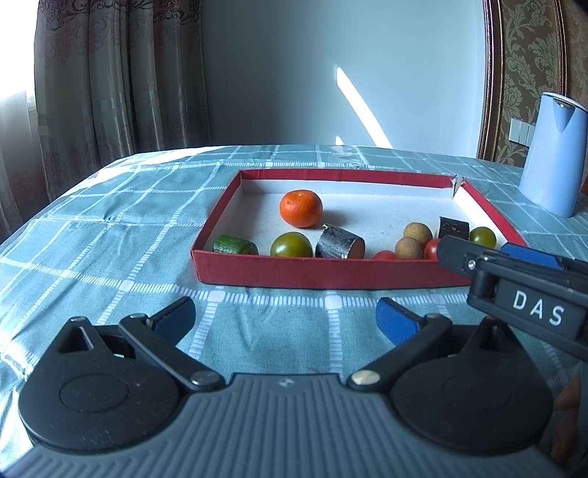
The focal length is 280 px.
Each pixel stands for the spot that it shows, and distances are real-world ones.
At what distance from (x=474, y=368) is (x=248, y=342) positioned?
0.144m

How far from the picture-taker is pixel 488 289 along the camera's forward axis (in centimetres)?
7.9

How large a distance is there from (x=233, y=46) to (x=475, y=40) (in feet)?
3.396

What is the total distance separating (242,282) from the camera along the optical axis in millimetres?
212

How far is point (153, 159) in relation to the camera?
0.568 m

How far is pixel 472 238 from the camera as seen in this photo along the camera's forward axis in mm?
226

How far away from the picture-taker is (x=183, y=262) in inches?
9.53

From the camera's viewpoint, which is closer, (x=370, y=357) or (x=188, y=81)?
(x=370, y=357)

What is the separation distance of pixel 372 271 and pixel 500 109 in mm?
1006

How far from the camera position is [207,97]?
1.175m

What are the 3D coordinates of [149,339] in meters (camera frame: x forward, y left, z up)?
(0.075, 0.044, -0.034)

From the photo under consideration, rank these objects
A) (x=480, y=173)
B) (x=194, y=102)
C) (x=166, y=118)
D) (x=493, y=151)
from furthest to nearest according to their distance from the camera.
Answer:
(x=194, y=102), (x=166, y=118), (x=493, y=151), (x=480, y=173)

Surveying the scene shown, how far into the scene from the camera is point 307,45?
0.934 m

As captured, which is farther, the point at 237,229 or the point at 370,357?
the point at 237,229

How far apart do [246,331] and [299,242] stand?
0.267 ft

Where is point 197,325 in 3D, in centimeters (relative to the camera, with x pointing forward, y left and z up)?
(18.2, 6.3, -6.6)

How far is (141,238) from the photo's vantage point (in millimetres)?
279
